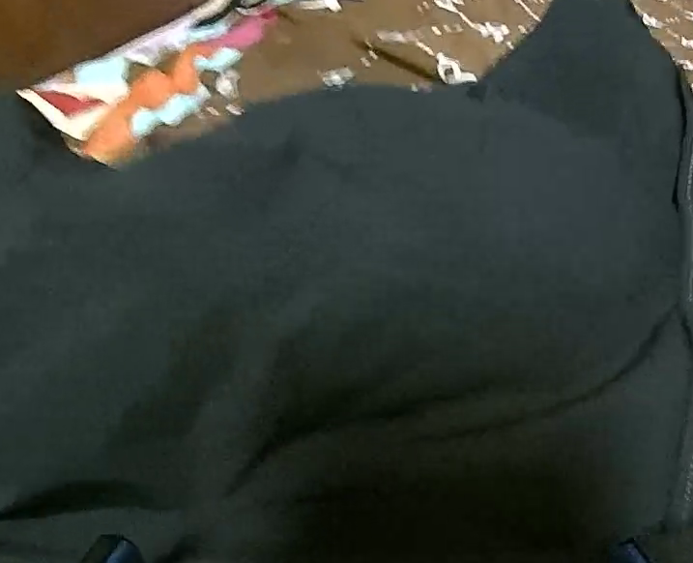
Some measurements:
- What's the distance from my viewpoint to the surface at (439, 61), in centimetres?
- Depth: 34.7 centimetres.
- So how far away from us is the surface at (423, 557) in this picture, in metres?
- Roughly 0.112 metres from the viewpoint.
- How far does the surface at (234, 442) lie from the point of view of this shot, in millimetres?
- 128 millimetres from the camera.
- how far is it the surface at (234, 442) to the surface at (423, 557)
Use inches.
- I'd say 1.9 inches.
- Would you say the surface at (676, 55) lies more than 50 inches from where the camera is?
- No.
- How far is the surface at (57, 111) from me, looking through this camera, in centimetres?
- Close to 59.0 centimetres.
